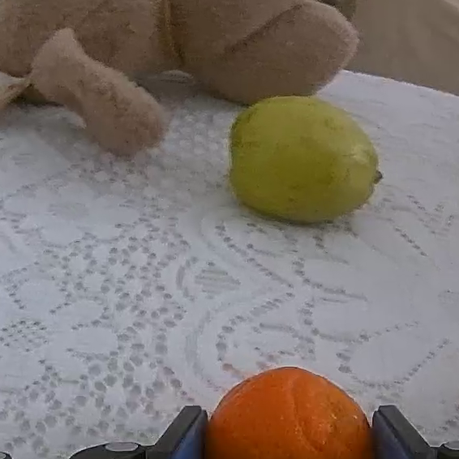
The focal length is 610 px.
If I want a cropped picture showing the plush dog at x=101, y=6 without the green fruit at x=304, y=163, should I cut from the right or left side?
Right.

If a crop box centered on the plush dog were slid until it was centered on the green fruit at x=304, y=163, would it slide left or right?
Right.

